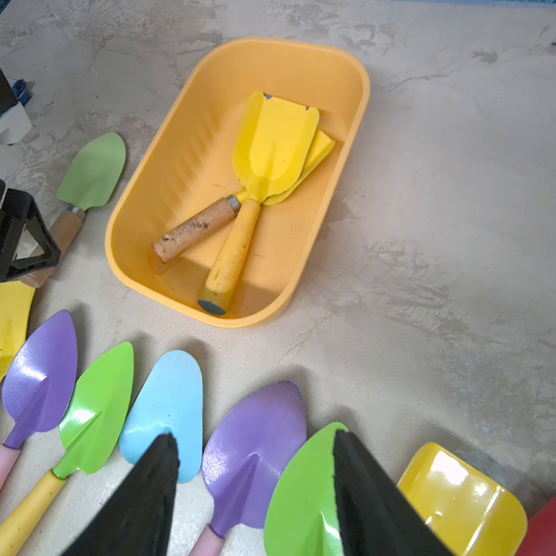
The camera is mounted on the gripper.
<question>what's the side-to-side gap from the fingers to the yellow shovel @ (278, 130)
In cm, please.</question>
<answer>2.2 right</answer>
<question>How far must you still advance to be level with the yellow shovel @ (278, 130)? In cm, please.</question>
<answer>26.9</answer>
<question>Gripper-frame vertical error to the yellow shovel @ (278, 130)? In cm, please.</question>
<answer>6.9 up</answer>
